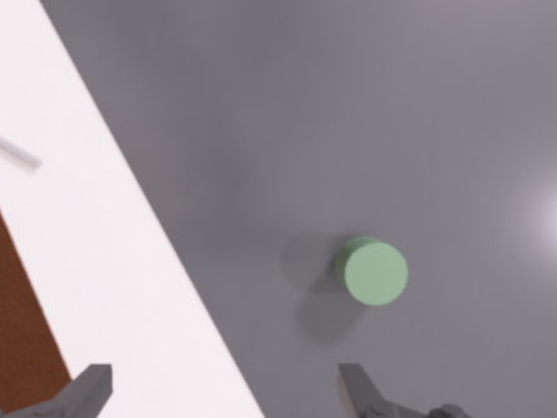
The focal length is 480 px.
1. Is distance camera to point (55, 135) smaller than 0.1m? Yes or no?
No
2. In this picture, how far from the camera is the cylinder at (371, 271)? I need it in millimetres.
That's 235mm.
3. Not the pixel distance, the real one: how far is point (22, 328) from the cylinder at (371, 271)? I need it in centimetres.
Roughly 79.8cm.
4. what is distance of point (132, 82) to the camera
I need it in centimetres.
It's about 24.6cm away.
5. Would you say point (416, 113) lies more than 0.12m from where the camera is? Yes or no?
Yes
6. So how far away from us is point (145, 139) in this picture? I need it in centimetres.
I'd estimate 24.8cm.
